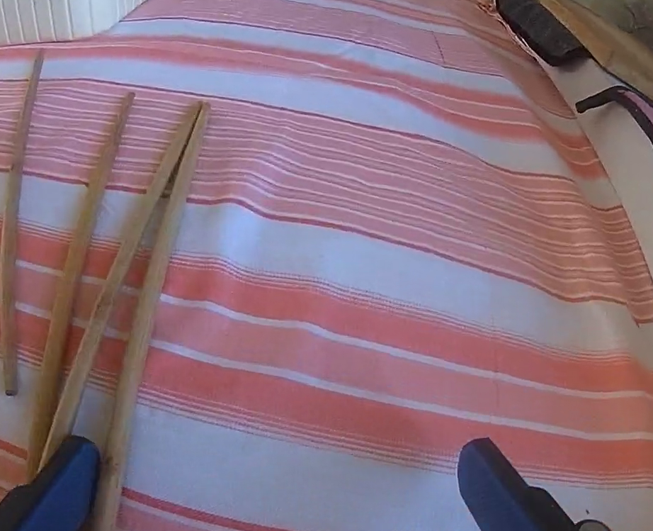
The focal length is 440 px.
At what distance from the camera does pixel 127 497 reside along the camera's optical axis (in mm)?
94

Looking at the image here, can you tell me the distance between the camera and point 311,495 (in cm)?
10.5

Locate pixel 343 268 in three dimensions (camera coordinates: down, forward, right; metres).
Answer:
(0.001, 0.156, 0.006)

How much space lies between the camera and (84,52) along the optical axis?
0.753 feet

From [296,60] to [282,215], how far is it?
140mm

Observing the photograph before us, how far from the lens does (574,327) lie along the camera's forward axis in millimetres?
160

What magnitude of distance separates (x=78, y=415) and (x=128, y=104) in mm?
160

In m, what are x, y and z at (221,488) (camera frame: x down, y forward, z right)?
(0.059, 0.102, -0.027)

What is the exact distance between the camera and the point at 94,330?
0.399 feet

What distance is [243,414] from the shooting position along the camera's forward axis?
116 mm

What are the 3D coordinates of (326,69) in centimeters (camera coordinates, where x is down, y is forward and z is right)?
(-12.1, 25.0, 0.2)

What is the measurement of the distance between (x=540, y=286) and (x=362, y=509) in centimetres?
12.0

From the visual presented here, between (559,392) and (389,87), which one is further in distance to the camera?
(389,87)

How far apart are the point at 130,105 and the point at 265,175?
0.088 m

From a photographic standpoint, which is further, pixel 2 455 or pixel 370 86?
pixel 370 86

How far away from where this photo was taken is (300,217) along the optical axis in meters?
0.168

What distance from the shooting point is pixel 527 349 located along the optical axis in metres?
0.150

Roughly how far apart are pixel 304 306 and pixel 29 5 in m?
0.293

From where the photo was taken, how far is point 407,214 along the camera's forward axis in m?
0.180

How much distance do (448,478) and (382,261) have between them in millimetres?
81

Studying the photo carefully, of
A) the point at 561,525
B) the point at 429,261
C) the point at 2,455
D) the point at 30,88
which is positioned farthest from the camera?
the point at 30,88

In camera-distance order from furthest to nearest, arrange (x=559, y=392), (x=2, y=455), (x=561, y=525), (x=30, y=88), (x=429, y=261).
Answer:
(x=30, y=88) → (x=429, y=261) → (x=559, y=392) → (x=2, y=455) → (x=561, y=525)

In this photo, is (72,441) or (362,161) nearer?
(72,441)
